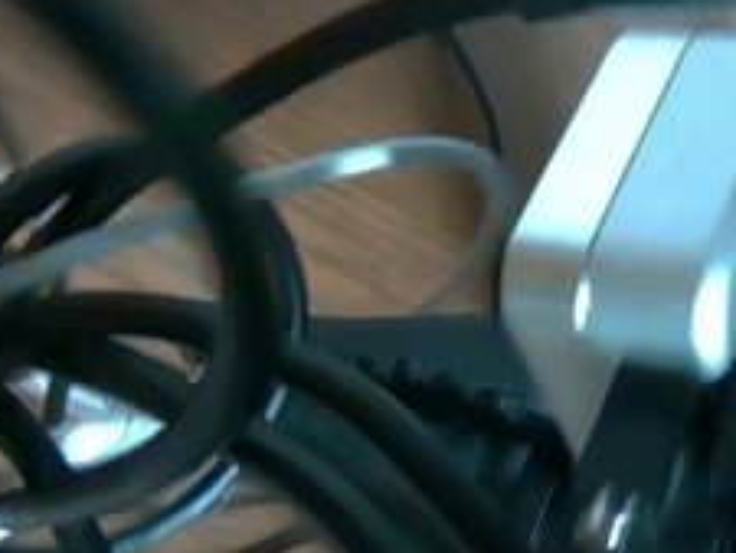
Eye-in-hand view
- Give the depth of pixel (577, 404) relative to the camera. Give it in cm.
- around 10.6 cm
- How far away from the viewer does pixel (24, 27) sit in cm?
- around 35.0 cm
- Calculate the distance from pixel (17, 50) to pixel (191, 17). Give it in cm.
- around 6.1 cm
